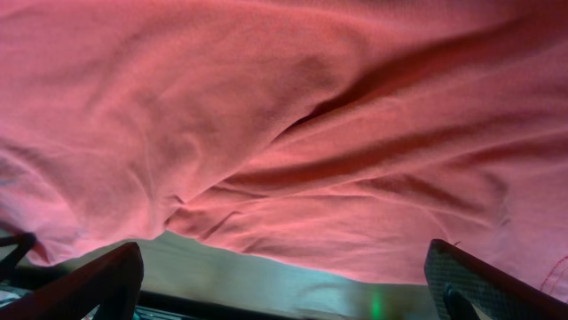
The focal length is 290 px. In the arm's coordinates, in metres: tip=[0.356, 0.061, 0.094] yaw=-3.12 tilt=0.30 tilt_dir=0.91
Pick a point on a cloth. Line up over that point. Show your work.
Cloth: at (318, 133)
Where the gripper would land: (315, 112)
Error right in the image ~ 0.004 m
Error up in the image ~ -0.016 m
Image right, in the arm's axes = (cos(yaw), sin(yaw)) = (cos(-3.12), sin(-3.12)) = (-1.000, -0.022)
Image up, in the arm's axes = (-sin(yaw), cos(yaw)) = (0.022, -1.000)
Move = error right * image right + error up * image up = 0.004 * (-1.000, -0.022) + (-0.016) * (0.022, -1.000) = (-0.004, 0.016) m
New position = tip + move = (0.356, 0.061) + (-0.004, 0.016) = (0.352, 0.077) m
Length of the move = sqrt((-0.004)**2 + 0.016**2) = 0.016 m
Lined up before moving (within 0.02 m)? 0.016 < 0.02, so yes
